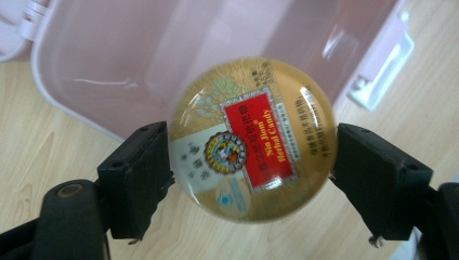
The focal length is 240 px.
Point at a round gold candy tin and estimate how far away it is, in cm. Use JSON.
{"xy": [252, 133], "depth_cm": 9.2}
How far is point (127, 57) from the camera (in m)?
0.202
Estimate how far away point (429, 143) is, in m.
0.245
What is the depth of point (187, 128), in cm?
9.3
